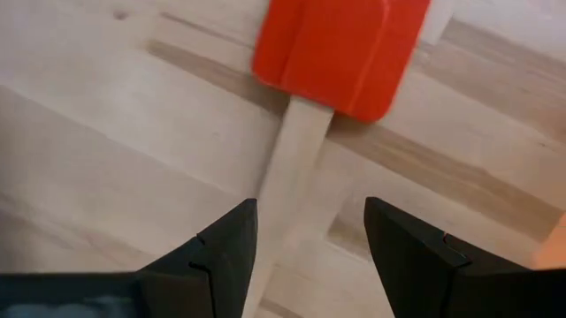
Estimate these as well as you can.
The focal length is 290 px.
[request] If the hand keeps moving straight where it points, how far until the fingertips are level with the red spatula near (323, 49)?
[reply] 3.0 centimetres
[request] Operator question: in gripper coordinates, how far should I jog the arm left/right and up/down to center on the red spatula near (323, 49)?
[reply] 0.4 centimetres to the right / 5.7 centimetres up
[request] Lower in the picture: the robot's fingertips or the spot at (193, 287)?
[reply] the spot at (193, 287)
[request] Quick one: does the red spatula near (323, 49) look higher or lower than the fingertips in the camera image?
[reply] higher
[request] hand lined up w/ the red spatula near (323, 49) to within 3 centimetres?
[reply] no
